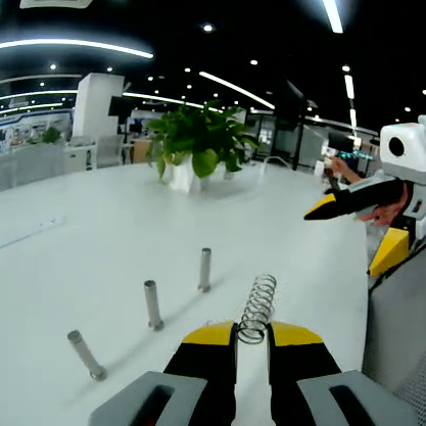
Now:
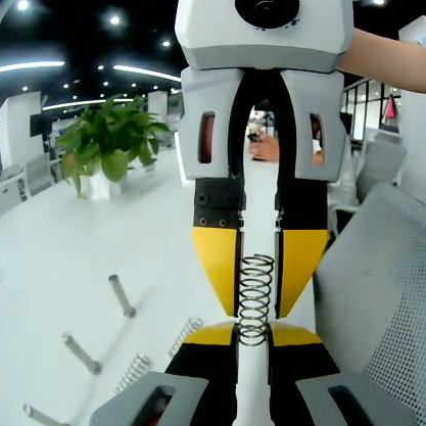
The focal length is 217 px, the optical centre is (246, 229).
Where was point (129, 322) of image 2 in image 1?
[201, 295]
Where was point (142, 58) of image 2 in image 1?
[230, 72]
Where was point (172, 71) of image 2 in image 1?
[255, 91]
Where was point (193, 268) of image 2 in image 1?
[268, 268]
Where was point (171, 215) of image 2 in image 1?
[249, 221]
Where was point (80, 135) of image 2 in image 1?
[176, 125]
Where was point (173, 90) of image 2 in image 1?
[252, 109]
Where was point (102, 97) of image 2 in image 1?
[183, 99]
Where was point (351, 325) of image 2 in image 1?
[396, 343]
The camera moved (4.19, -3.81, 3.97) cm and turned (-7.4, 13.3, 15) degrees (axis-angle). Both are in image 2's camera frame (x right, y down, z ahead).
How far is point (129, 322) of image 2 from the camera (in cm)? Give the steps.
In image 1: (201, 295)
Lens distortion: too large to triangulate
Depth by eye ≈ 20.7 cm
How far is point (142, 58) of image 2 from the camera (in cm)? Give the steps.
In image 1: (230, 72)
Lens distortion: too large to triangulate
Depth by eye ≈ 318.5 cm
